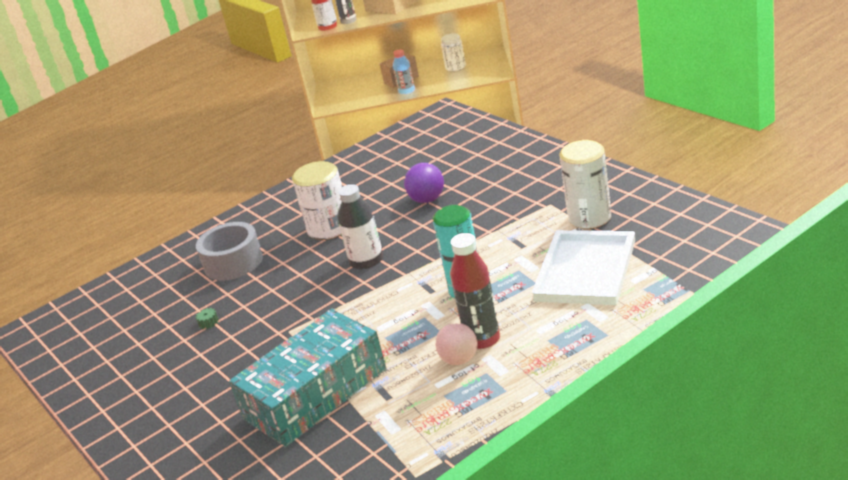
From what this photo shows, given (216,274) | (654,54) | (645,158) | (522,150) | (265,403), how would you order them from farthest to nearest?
(654,54)
(645,158)
(522,150)
(216,274)
(265,403)

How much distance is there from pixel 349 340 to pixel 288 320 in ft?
0.687

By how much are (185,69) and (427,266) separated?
3169mm

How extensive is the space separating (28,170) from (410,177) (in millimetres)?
2640

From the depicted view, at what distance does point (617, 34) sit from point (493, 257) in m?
2.595

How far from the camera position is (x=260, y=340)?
1.555m

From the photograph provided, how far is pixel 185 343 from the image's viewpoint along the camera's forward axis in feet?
5.197

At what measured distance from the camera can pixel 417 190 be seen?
5.767 feet

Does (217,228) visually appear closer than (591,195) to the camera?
No

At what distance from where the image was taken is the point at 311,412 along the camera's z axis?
136.7 centimetres

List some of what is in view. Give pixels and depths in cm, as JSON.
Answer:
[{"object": "can", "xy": [319, 199], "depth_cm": 171.1}, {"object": "box", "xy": [308, 376], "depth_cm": 135.5}]

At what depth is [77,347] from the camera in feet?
5.341

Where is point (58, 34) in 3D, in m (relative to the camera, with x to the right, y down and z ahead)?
(-1.541, -0.866, 4.532)

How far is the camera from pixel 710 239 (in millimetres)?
1559

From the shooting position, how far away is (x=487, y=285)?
4.598ft

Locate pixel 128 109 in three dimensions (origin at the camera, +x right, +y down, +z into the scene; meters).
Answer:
(-1.178, -0.520, 4.287)

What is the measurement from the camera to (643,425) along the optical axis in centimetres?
113.6

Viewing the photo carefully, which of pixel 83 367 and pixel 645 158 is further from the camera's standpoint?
pixel 645 158
